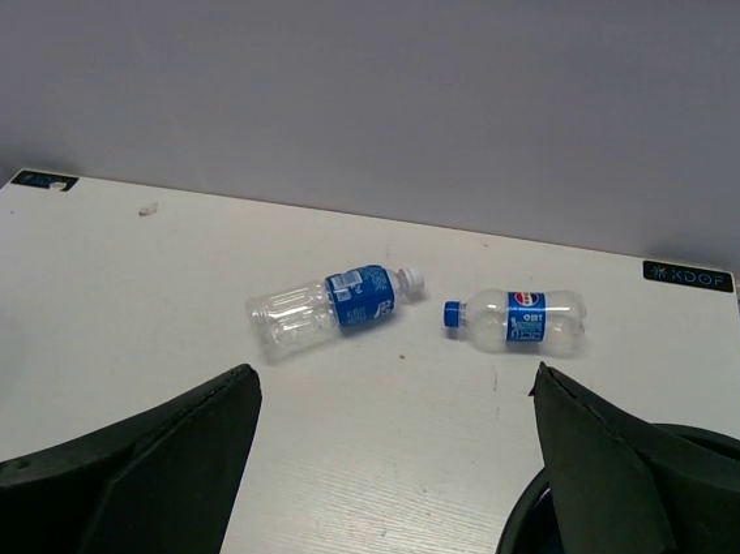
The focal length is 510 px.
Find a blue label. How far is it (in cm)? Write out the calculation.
Location: (360, 292)
Endpoints: (333, 303), (392, 286)
Apparent size = sqrt((392 - 333)^2 + (303 - 286)^2) = 61 px
Real size ≈ 7.1 cm
Distance = focal length * real size / apparent size = 510 * 7.1 / 61 = 59.4 cm
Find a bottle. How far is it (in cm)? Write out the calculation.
Location: (500, 320)
Endpoints: (444, 321), (581, 323)
Apparent size = sqrt((581 - 444)^2 + (323 - 321)^2) = 137 px
Real size ≈ 15.3 cm
Distance = focal length * real size / apparent size = 510 * 15.3 / 137 = 57.0 cm
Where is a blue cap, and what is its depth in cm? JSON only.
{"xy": [450, 306], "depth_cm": 59.2}
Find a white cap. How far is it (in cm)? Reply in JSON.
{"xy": [410, 277], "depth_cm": 62.3}
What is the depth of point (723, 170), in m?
0.548
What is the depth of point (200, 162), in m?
0.734
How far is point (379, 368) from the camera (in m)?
0.592
